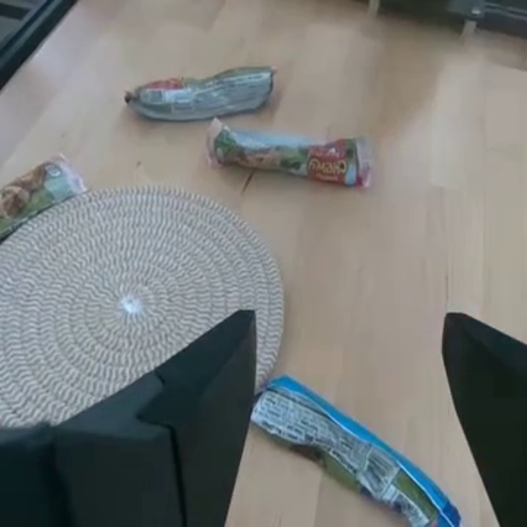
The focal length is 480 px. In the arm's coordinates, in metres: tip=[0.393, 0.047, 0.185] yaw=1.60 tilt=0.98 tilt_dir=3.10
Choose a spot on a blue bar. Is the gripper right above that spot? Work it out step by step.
Blue bar: at (343, 448)
Where the gripper would land: (289, 493)
Gap right in the image ≈ 0.028 m
Gap up in the image ≈ 0.019 m
Image right, in the arm's axes = (cos(yaw), sin(yaw)) = (cos(1.60), sin(1.60)) = (-0.029, 1.000)
Image up, in the arm's axes = (-sin(yaw), cos(yaw)) = (-1.000, -0.029)
Move = gap right · image right + gap up · image up = 0.028 · (-0.029, 1.000) + 0.019 · (-1.000, -0.029) = (-0.020, 0.027) m
Target = tip + move = (0.393, 0.047) + (-0.020, 0.027) = (0.373, 0.074) m
Length of the move = √((-0.020)² + 0.027²) = 0.034 m
Lined up (within 0.02 m)? 0.034 ≥ 0.02, so no
